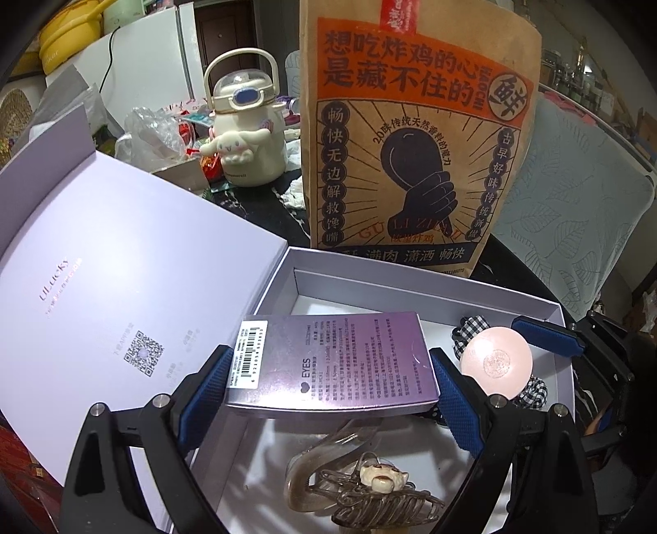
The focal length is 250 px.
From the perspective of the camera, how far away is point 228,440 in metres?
0.115

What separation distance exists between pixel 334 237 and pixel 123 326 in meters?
0.137

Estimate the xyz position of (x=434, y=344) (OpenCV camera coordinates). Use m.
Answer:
(0.079, 0.049, 0.171)

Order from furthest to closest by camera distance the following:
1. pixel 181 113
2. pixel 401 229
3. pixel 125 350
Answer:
1. pixel 181 113
2. pixel 401 229
3. pixel 125 350

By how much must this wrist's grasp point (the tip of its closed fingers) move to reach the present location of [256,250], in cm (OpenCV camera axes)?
(-4.3, -5.2, 2.1)

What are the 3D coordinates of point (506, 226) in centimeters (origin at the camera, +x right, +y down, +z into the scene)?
(48.2, -14.1, 54.9)

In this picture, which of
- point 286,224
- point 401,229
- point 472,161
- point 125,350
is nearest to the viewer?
point 125,350

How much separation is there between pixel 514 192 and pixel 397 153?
62.4cm

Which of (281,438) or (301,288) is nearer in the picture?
(281,438)

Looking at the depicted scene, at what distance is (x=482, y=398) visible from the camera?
2.72 inches

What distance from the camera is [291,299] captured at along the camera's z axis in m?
0.185

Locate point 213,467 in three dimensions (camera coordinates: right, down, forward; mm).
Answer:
(-62, 103, 99)

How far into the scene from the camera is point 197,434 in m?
0.066

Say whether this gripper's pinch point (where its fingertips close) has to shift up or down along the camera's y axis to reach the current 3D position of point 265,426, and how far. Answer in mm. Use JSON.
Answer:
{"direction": "down", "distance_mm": 60}

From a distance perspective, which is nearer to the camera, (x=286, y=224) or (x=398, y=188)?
(x=398, y=188)

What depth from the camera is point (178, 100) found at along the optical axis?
48.3 cm

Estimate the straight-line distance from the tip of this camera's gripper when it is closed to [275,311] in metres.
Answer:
0.046

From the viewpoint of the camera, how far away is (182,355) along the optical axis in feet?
0.343

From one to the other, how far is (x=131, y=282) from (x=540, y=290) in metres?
0.346

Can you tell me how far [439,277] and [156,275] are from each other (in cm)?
16.7

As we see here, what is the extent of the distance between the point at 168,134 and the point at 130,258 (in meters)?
0.182

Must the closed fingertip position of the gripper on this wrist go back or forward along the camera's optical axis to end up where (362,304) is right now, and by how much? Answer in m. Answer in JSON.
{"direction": "forward", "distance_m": 0.057}

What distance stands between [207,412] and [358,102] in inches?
5.83

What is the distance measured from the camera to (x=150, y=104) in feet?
1.435

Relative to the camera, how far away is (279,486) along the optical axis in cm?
11.4

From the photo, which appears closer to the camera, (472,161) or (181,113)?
(472,161)

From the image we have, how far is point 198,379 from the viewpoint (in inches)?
3.19
